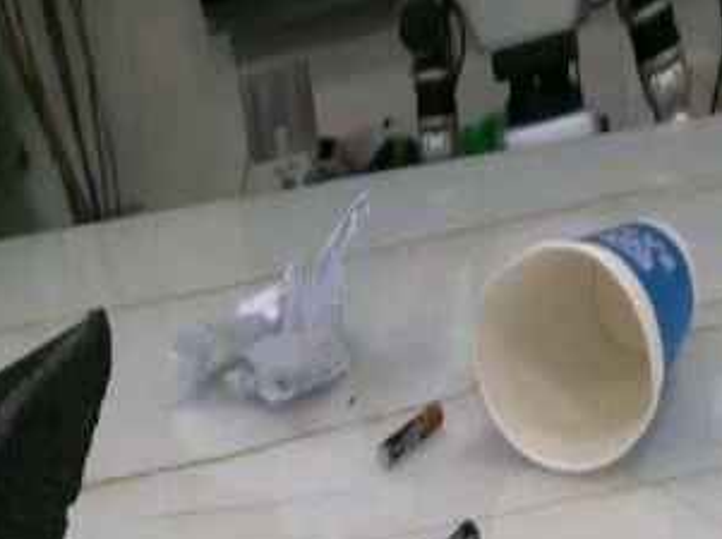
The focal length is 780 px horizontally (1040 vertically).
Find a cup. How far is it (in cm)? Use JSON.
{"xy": [586, 322], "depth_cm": 39.7}
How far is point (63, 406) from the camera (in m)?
0.107
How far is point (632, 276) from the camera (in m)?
0.350
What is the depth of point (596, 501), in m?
0.349
